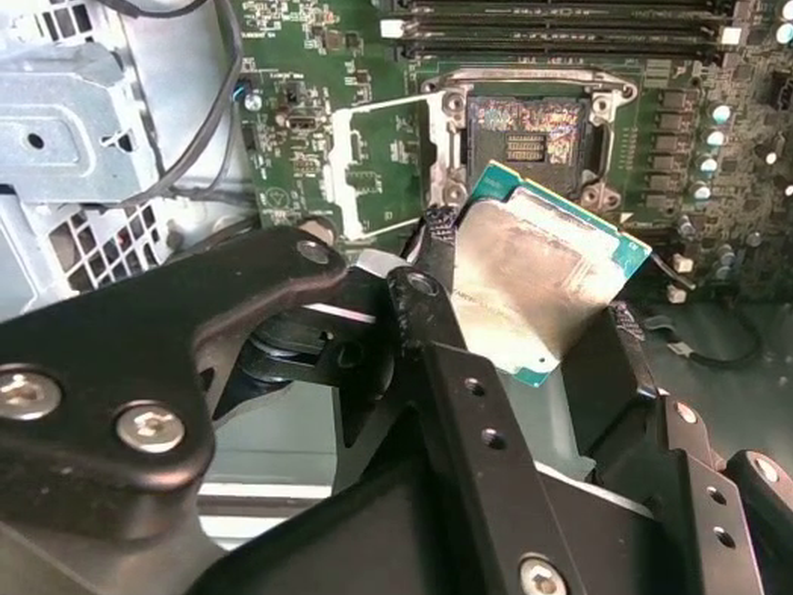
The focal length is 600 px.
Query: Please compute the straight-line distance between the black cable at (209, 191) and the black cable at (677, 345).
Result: 0.273 metres
